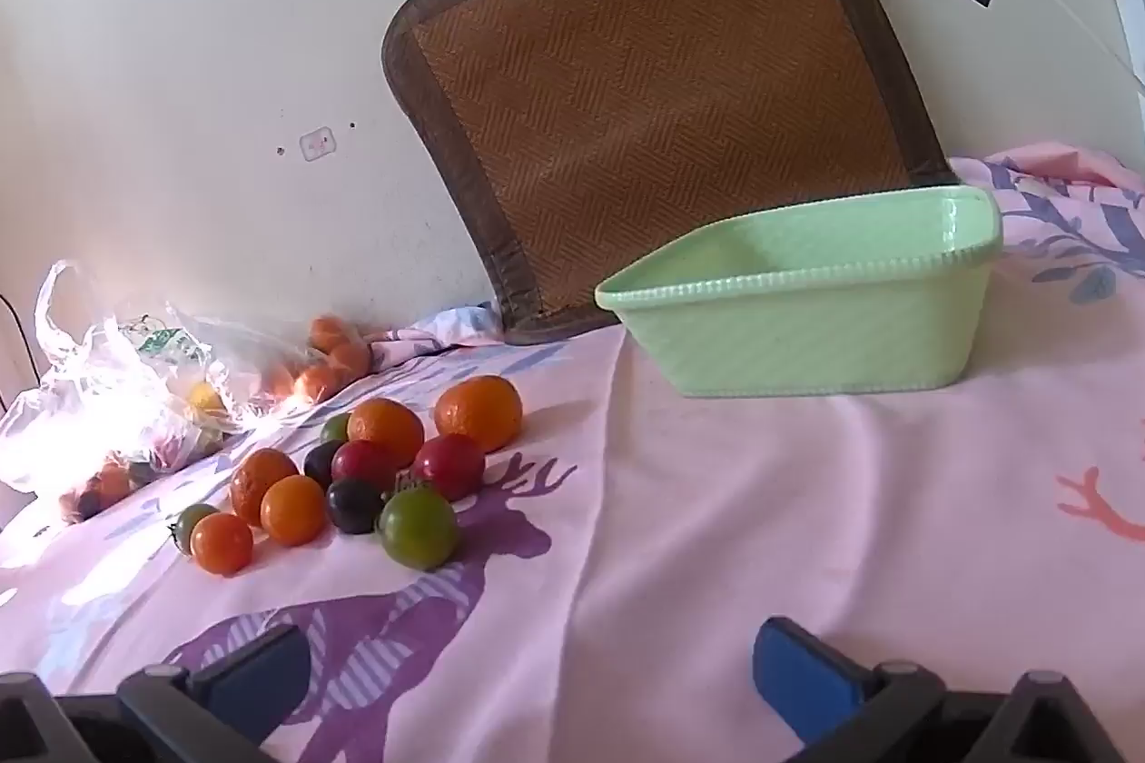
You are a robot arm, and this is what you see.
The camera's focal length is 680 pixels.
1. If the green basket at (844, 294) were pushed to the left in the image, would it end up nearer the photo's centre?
yes
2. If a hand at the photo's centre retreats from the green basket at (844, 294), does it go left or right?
left
